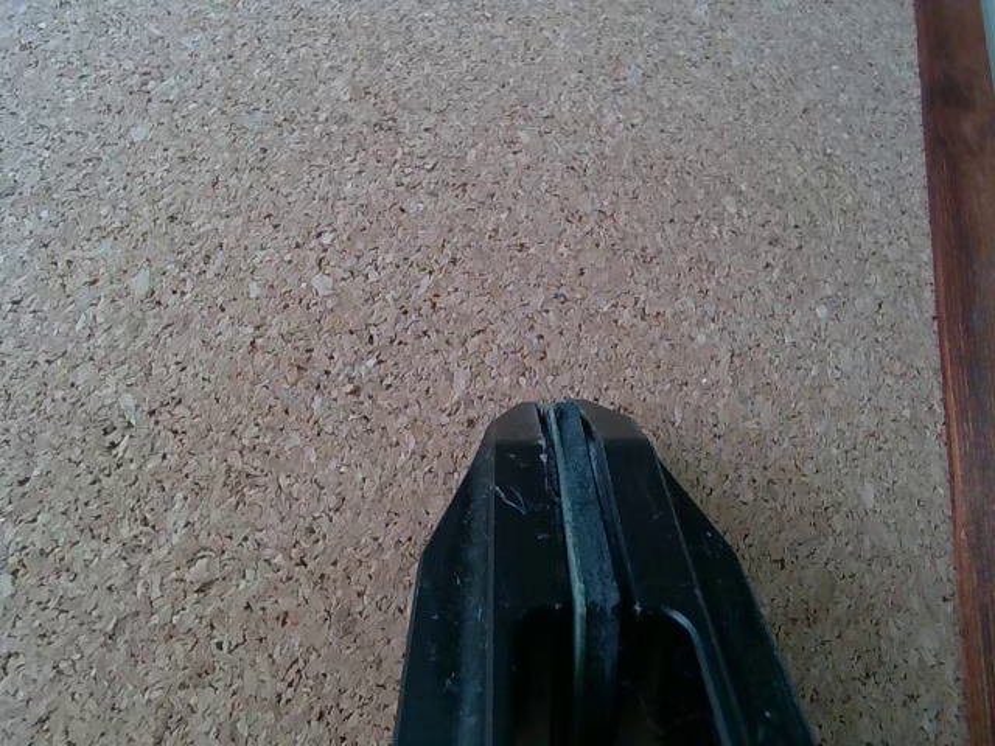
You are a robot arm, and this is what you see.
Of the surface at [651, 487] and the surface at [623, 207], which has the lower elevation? It's the surface at [623, 207].
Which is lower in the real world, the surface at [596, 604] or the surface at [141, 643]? The surface at [141, 643] is lower.
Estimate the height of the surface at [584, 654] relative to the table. Its height is 3.3 centimetres.
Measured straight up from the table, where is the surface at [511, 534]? Its height is 3.1 centimetres.
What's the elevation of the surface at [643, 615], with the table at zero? It's 3.7 centimetres up.
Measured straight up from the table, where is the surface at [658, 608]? Its height is 3.7 centimetres.
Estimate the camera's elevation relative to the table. The camera is at 9.8 centimetres.
